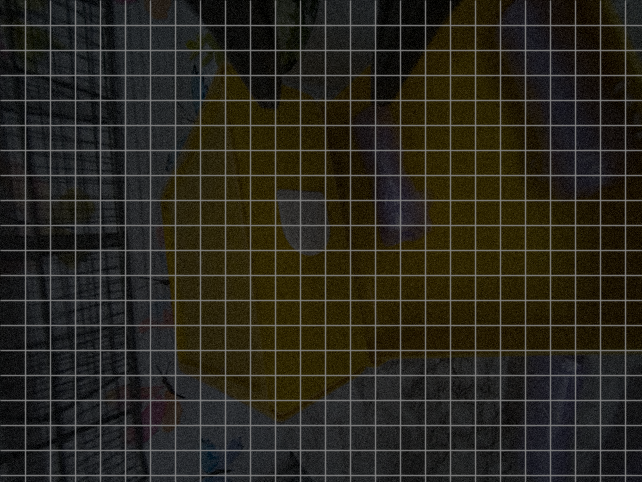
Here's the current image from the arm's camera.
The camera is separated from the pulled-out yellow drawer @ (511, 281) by 17.1 centimeters.
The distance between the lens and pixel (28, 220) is 29.5 centimeters.
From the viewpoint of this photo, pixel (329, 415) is 46.6 centimeters away.
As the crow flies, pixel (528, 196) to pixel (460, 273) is 6.4 centimeters.
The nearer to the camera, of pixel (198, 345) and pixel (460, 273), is pixel (460, 273).
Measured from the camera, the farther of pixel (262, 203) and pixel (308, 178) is pixel (308, 178).
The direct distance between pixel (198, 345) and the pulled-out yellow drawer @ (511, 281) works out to 24.4 centimeters.
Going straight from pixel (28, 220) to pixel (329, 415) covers 47.3 centimeters.
